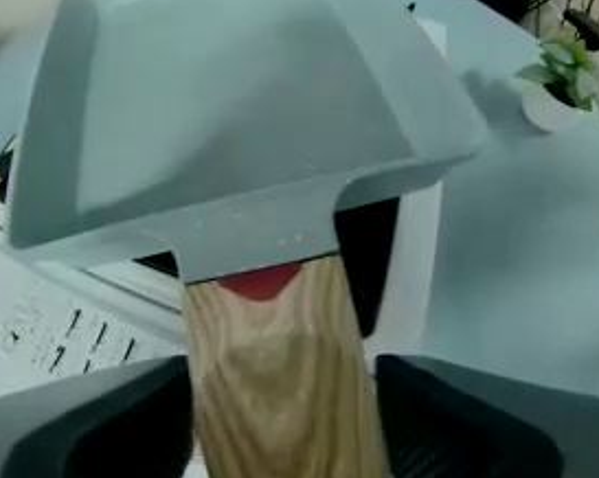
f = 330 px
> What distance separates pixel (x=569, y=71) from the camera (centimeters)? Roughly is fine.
I'd say 22 cm.
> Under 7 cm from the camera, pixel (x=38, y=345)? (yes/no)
no
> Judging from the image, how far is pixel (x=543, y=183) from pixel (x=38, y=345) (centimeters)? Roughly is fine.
Around 36 cm.
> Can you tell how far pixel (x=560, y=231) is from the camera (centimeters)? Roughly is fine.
About 24 cm.
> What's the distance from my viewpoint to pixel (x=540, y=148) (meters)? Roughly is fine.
Close to 0.27 m.
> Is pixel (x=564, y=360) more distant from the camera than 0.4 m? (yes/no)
no
